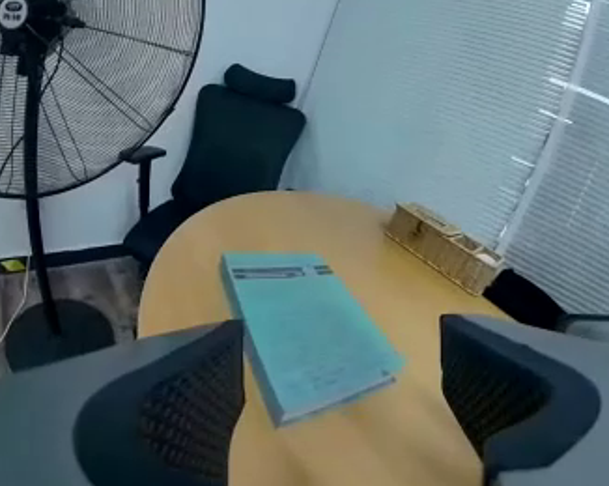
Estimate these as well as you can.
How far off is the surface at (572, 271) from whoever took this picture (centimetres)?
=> Approximately 67.9 cm.
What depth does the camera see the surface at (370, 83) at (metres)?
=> It's about 0.992 m away.
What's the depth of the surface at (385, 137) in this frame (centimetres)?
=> The camera is 100.6 cm from the surface at (385, 137).
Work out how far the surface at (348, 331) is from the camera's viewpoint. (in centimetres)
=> Looks like 35.5 cm.
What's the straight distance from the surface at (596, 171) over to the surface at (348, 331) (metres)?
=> ~0.901 m
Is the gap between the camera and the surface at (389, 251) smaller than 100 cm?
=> Yes.
